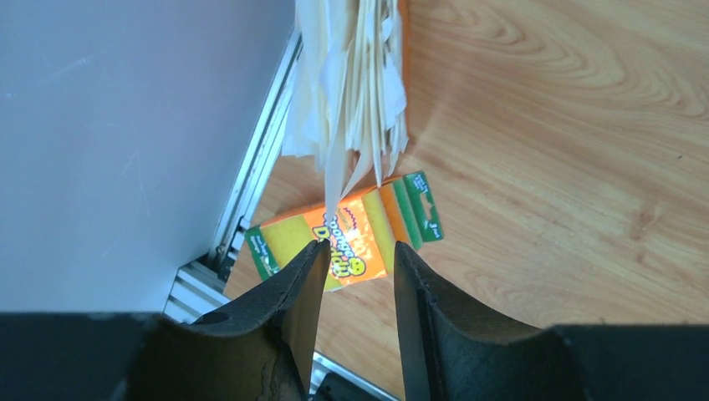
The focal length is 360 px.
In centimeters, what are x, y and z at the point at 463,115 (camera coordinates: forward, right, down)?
(31.9, 9.1, -7.8)

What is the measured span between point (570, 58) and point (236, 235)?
37.8 centimetres

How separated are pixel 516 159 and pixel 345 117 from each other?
17.4 cm

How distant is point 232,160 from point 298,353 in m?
0.36

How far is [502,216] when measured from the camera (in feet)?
1.08

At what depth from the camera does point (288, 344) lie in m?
0.08

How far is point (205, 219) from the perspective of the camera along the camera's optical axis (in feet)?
1.39

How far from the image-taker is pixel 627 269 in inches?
12.38

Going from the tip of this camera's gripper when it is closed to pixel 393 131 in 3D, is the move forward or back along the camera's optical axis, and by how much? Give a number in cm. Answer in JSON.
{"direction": "forward", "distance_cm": 7.4}

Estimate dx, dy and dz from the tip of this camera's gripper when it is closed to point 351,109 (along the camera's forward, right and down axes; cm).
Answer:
(7.3, -0.4, -7.6)

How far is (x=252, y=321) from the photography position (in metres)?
0.07

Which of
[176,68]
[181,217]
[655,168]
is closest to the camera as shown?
[176,68]

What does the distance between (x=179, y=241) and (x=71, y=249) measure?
13.4 cm

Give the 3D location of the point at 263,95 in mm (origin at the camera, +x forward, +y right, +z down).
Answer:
(402, -108, -121)

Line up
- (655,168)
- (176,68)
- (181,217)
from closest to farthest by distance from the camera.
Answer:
(176,68)
(655,168)
(181,217)

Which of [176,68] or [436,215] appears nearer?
[176,68]

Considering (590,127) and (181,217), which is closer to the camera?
(590,127)

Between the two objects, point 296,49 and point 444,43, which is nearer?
point 444,43

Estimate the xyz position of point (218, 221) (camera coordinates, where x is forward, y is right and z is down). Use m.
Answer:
(0.456, -0.180, 0.023)

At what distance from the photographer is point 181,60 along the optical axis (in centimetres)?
26.5

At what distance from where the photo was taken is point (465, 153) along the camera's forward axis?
32.6 cm

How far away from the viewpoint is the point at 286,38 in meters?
0.38

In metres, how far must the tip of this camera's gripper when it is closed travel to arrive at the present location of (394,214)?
0.17

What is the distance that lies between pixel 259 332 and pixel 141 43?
0.24 m

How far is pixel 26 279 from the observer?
239mm

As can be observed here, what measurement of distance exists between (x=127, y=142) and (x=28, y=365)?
275mm

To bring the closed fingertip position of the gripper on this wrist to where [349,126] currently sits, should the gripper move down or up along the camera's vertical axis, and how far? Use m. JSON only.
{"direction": "up", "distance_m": 0.066}
